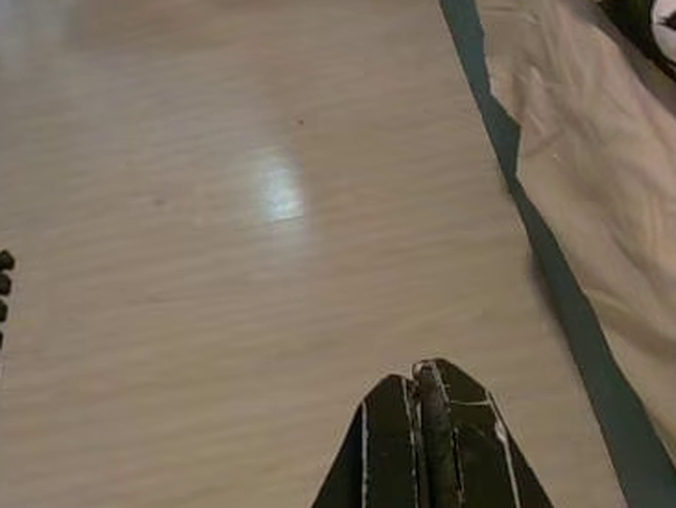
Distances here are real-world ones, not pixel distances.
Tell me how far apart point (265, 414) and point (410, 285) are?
27.2cm

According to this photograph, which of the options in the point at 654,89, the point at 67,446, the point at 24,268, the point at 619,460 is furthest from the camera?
the point at 24,268

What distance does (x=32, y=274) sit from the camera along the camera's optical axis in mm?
1203

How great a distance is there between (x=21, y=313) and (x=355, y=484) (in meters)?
1.179

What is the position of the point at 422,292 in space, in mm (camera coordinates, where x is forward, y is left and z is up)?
(1048, -118, -55)

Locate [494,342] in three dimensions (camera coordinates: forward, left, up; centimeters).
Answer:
(97.4, -20.5, -11.7)

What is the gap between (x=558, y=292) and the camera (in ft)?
3.116

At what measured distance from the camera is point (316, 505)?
0.077 m

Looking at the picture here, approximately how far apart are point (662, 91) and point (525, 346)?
413 millimetres

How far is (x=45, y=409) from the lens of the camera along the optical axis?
1036 mm

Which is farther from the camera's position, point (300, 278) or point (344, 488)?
point (300, 278)

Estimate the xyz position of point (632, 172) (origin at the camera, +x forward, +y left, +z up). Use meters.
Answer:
(0.625, -0.246, 0.067)

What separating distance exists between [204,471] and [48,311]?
15.27 inches

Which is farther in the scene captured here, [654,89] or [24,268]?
[24,268]

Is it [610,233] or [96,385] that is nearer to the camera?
[610,233]

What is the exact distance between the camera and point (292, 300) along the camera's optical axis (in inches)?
42.49

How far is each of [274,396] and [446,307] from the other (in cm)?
26.0

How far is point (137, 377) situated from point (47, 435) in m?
0.139

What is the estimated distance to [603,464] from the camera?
2.764 ft

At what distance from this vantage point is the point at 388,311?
1.037 metres

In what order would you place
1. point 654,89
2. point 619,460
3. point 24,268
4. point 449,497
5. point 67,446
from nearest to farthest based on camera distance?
point 449,497 → point 654,89 → point 619,460 → point 67,446 → point 24,268

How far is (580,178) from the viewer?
723 mm

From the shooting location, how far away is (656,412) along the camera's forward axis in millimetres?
596
